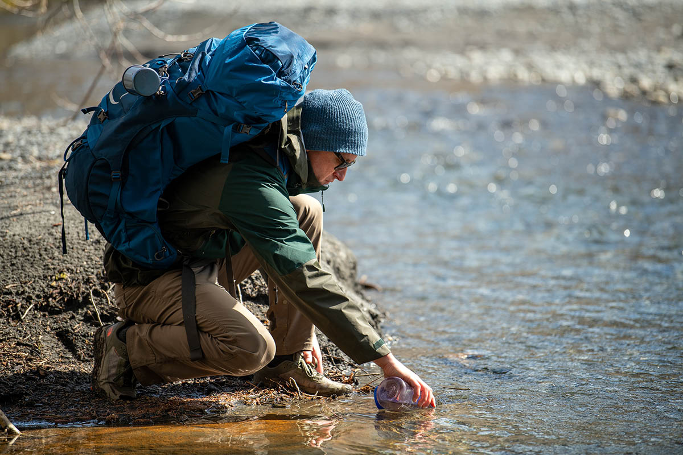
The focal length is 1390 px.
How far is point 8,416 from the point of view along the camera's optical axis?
20.8 feet

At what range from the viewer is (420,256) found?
13.5 metres

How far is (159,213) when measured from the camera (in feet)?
19.8

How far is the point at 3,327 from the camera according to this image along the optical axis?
24.1ft

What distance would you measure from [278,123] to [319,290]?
71 centimetres

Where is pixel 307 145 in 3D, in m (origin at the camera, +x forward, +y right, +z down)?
(6.11, -0.15, -0.36)

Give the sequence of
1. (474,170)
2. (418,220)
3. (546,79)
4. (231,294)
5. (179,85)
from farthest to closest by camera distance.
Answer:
(546,79), (474,170), (418,220), (231,294), (179,85)

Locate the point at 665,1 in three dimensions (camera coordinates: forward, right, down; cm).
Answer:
(4637, 1079, -752)

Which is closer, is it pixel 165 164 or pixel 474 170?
pixel 165 164

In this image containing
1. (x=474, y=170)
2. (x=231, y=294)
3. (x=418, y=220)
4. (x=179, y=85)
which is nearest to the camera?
(x=179, y=85)

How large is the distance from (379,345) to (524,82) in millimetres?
27797

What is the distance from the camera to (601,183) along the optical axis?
18547 millimetres

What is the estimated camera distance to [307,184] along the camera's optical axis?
6.36 meters

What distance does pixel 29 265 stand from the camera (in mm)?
7859

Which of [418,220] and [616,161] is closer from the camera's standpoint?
[418,220]

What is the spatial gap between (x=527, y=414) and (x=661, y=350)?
86.3 inches

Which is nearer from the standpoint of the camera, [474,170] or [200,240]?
[200,240]

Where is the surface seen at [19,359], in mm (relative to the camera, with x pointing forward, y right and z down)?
(7066, -1635, 672)

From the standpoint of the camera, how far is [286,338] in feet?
23.4

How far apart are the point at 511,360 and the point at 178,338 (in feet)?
9.14

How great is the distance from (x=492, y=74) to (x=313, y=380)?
28208 millimetres

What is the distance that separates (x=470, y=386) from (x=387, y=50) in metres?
33.9

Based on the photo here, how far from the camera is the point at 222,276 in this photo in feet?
22.7
